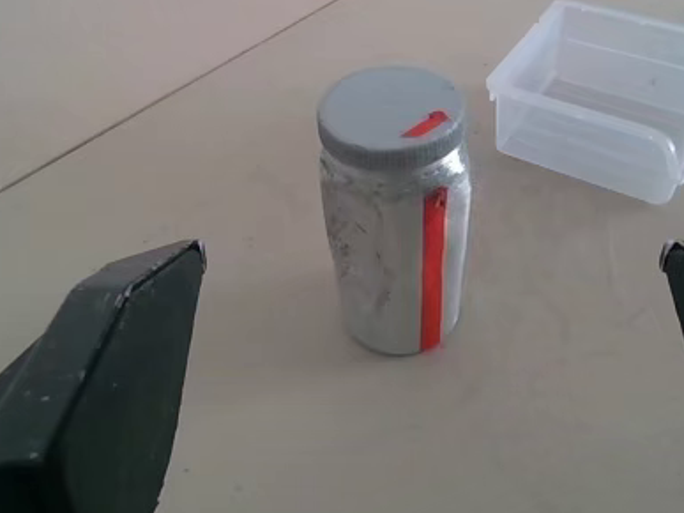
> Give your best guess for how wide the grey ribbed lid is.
4.6cm
